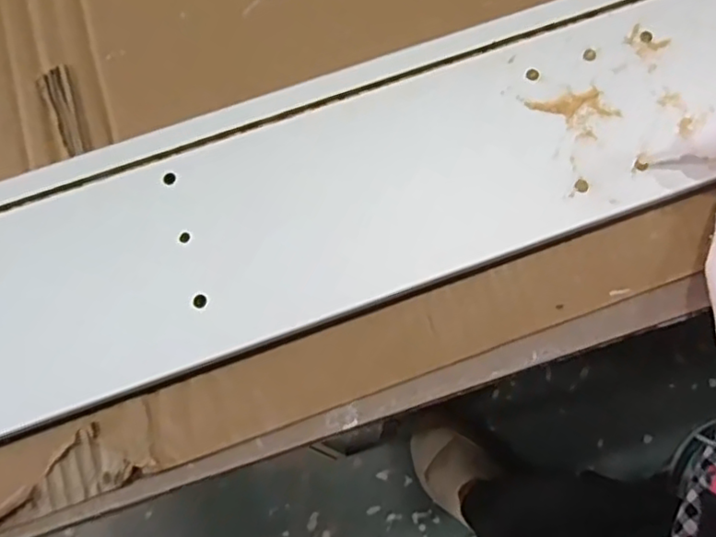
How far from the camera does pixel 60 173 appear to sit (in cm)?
33.9

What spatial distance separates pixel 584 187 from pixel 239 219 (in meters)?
0.169

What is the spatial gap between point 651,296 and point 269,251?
186mm

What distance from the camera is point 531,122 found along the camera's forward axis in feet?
0.992

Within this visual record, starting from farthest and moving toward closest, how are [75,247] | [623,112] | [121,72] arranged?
[121,72]
[75,247]
[623,112]

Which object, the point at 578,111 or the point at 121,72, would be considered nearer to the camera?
the point at 578,111

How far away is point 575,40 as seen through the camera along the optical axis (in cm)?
30.5

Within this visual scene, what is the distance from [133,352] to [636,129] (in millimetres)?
260

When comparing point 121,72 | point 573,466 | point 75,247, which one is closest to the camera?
point 75,247

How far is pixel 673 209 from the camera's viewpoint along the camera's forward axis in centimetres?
29.6

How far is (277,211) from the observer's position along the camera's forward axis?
322 millimetres

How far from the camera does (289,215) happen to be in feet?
1.052

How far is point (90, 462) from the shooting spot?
32.3 cm

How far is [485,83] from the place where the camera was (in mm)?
309

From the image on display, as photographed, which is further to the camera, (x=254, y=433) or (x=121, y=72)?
(x=121, y=72)

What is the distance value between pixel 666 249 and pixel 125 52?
0.305 meters

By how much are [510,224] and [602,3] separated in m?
0.131

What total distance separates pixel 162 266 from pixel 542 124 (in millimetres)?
195

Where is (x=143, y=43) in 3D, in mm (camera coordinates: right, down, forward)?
(-114, -126, 359)

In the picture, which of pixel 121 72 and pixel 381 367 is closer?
pixel 381 367

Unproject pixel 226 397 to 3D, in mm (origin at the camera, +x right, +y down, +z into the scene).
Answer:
(-58, 58, 319)

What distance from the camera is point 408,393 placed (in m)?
0.306

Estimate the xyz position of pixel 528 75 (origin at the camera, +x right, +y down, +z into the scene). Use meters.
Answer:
(0.088, -0.099, 0.306)
